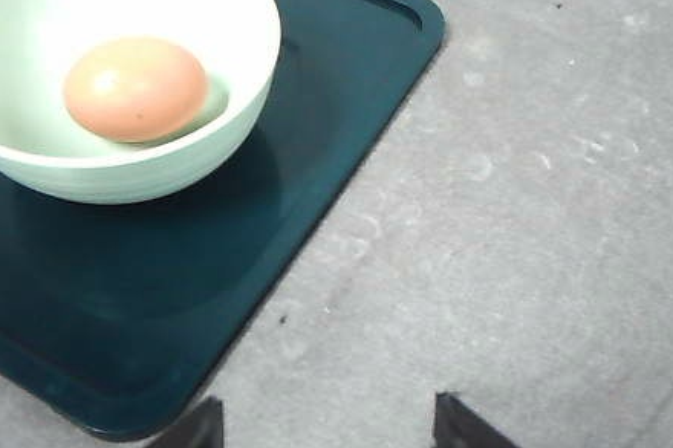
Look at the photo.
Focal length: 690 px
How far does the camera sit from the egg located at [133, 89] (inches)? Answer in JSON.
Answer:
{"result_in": 10.8}
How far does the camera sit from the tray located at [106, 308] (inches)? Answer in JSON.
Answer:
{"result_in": 10.6}
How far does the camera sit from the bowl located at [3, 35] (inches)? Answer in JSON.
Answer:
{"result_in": 11.4}
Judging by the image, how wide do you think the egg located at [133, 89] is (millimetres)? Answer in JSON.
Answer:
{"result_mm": 58}
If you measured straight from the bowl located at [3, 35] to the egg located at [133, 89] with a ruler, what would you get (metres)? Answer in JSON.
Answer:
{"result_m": 0.065}
